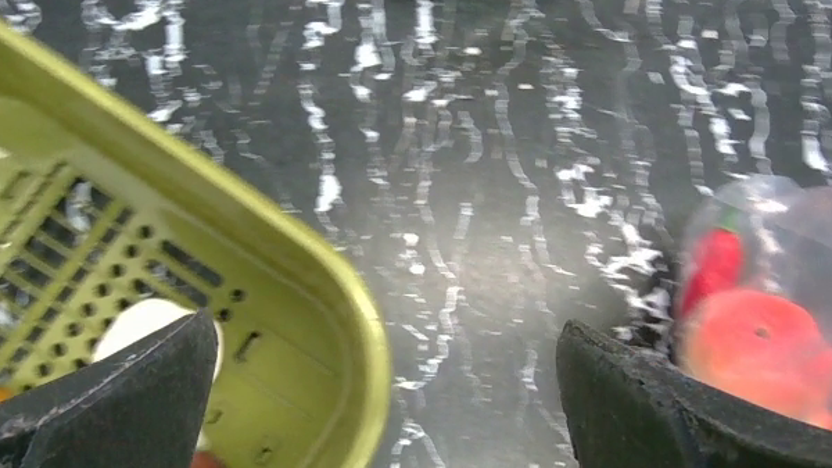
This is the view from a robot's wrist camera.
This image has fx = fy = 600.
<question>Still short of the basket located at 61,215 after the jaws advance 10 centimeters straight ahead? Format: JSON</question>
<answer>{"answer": true}</answer>
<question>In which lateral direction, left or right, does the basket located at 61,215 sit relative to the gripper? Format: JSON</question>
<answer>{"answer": "left"}</answer>
